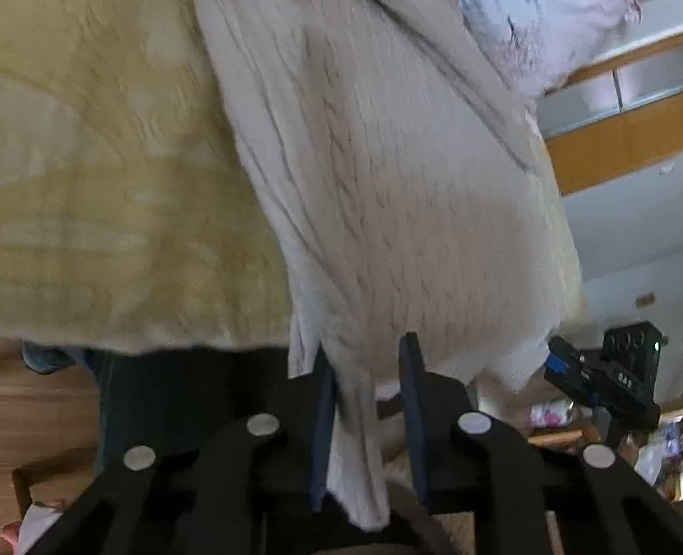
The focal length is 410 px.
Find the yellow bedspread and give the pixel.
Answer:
(28,133)

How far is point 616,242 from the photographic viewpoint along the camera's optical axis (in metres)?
2.911

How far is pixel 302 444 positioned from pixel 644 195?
121.64 inches

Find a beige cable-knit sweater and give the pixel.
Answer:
[374, 133]

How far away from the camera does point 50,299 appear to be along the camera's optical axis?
0.080m

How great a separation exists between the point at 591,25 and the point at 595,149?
1331 millimetres

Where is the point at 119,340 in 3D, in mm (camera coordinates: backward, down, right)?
(-96, 18, -59)

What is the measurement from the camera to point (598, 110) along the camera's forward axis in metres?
1.517

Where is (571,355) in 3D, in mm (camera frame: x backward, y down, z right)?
(-391, 91, 252)

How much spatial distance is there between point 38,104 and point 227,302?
8.2 centimetres

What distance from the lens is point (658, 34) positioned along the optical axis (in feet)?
2.148

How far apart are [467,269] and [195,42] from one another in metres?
0.196

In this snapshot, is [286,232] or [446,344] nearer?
[286,232]

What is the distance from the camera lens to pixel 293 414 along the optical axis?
0.290ft

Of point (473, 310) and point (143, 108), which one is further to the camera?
point (473, 310)

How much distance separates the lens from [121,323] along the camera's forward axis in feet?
0.311

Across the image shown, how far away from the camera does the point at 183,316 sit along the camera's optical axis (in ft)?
0.356

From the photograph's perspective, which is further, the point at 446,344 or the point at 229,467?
the point at 446,344

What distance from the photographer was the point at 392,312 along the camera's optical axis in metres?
0.175
